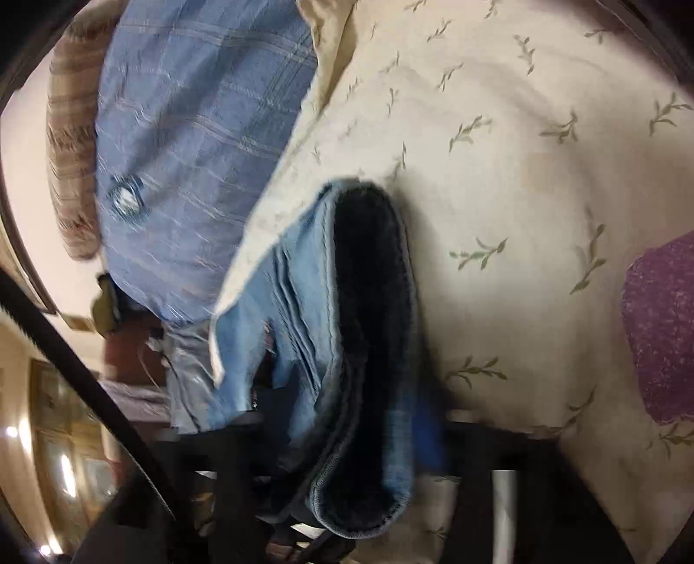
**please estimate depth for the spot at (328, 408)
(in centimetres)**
9.5 centimetres

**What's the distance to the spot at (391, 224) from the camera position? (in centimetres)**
12.6 centimetres

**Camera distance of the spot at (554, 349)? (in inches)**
2.8 inches

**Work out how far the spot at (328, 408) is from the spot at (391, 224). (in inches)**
3.5 inches

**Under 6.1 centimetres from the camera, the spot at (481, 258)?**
no

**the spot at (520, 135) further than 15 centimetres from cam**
no

